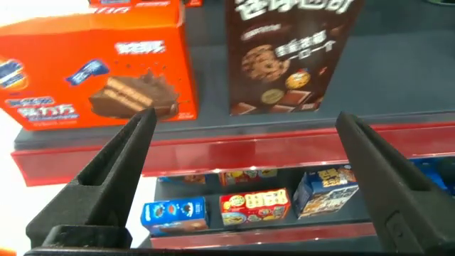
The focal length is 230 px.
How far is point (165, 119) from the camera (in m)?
0.228
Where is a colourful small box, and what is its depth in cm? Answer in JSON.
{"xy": [328, 187], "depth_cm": 44.4}
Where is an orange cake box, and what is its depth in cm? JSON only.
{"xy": [95, 63], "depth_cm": 17.6}
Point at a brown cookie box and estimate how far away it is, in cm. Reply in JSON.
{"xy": [288, 34], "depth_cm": 16.3}
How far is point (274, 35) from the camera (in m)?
0.162
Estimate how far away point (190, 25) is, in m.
0.328
